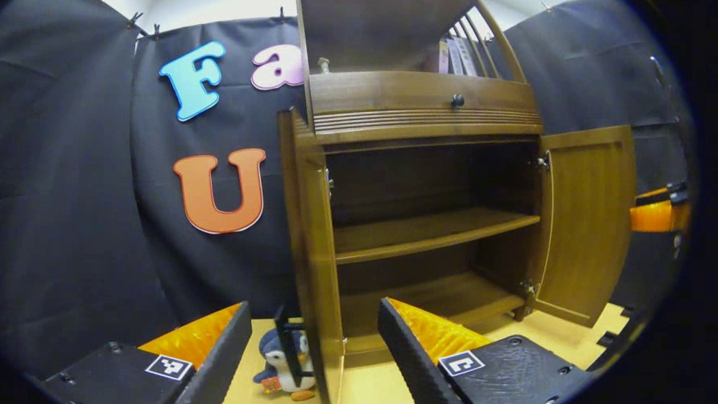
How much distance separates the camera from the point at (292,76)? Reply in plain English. It's about 75.3 cm away.
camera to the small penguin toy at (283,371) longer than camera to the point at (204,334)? Yep
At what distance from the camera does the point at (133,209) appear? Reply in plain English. The depth is 56.6 cm.
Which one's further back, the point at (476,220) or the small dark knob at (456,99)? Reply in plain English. The more distant is the point at (476,220).
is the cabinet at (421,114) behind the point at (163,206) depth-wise Nope
